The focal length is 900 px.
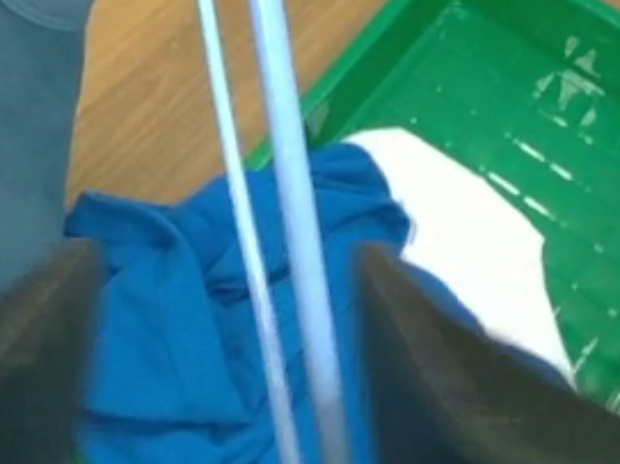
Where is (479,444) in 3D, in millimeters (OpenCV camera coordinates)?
(12, 16, 69)

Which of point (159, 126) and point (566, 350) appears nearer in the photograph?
point (566, 350)

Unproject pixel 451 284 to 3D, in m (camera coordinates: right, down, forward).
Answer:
(0.077, 0.028, 0.499)

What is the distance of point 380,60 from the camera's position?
0.527m

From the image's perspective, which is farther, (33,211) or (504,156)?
(504,156)

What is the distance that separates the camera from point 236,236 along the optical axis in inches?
17.69

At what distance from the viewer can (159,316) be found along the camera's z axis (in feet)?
1.376

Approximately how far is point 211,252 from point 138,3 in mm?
215

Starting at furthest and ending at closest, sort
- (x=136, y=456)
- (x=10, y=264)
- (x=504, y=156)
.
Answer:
1. (x=504, y=156)
2. (x=136, y=456)
3. (x=10, y=264)

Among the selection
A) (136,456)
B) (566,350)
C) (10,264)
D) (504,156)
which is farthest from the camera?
(504,156)

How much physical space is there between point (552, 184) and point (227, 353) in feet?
0.724

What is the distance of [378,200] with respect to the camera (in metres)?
0.493

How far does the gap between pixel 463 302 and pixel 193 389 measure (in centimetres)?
16.0

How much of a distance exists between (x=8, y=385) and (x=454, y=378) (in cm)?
4.6

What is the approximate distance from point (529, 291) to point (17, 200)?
282 mm

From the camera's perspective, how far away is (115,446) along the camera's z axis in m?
0.412

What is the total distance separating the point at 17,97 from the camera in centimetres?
33.4

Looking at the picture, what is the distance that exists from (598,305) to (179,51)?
0.964 feet

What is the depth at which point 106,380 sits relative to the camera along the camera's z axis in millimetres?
411

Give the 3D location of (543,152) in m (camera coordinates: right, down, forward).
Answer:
(0.139, -0.049, 0.540)

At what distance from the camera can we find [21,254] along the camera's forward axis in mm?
386

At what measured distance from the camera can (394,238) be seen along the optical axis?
1.636 feet

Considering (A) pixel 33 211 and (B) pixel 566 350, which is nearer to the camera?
(A) pixel 33 211
